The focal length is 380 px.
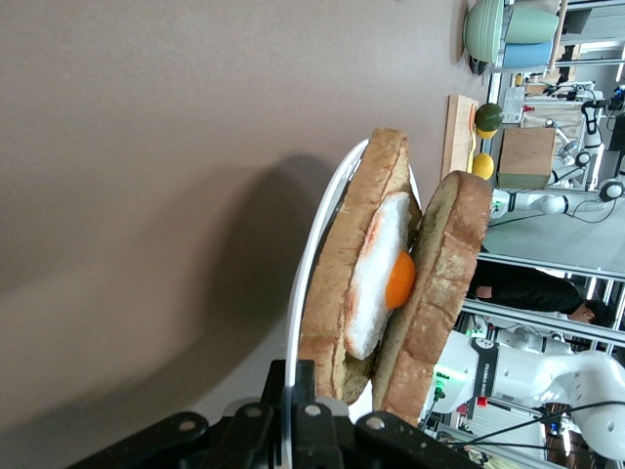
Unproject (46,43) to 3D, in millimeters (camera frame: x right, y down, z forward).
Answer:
(-77, -56, 108)

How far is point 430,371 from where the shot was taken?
173 mm

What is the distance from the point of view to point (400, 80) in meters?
0.411

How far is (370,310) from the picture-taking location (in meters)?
0.184

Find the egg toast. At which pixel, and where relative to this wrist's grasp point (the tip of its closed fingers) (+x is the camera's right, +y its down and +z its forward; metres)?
(355,292), offset (0.029, -0.038, 0.010)

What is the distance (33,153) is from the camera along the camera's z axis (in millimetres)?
109

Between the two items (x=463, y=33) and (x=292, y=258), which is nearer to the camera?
(x=292, y=258)

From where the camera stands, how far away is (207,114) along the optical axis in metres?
0.167

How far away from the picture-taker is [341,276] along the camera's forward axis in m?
0.170

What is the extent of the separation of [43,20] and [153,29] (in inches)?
1.51

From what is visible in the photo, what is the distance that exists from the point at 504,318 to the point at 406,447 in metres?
1.505

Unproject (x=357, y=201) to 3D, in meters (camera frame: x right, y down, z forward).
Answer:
(0.020, -0.018, 0.180)

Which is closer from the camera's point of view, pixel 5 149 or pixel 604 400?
pixel 5 149

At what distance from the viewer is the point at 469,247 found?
0.584 feet

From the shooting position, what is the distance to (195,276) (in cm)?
17.6

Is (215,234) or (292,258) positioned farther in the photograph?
(292,258)

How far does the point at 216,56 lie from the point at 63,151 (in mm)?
81

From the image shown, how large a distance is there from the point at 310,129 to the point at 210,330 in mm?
141
